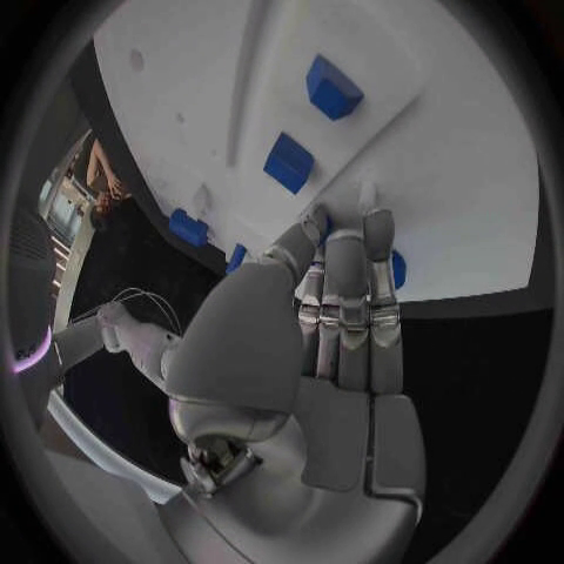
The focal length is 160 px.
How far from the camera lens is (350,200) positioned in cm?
9.6

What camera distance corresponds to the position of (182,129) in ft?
0.27

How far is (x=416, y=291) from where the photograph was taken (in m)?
0.14

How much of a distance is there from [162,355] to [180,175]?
0.28 m

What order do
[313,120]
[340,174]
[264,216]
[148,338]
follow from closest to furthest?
[313,120], [340,174], [264,216], [148,338]

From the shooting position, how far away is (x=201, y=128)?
0.08m

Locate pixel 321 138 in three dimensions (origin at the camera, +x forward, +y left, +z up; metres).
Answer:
(0.064, -0.018, 0.057)

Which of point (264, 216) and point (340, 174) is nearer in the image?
point (340, 174)

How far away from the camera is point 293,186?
76mm

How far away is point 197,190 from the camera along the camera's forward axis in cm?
13.9

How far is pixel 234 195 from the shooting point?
142 mm

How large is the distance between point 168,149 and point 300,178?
0.451ft

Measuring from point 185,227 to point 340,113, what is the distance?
0.25 meters

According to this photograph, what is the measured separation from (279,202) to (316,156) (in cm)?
5.4

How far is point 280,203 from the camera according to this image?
12.4cm

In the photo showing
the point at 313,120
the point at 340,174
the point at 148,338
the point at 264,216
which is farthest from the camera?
the point at 148,338

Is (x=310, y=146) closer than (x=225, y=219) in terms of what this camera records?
Yes

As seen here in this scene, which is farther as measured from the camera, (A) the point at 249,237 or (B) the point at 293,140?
(A) the point at 249,237

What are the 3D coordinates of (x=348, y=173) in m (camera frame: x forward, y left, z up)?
(0.080, -0.037, 0.052)

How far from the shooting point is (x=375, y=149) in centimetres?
6.2

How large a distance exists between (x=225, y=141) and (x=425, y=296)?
0.739 ft

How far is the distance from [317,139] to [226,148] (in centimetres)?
6.3

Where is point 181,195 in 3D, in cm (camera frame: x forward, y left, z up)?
(13.8, 11.1, 7.5)
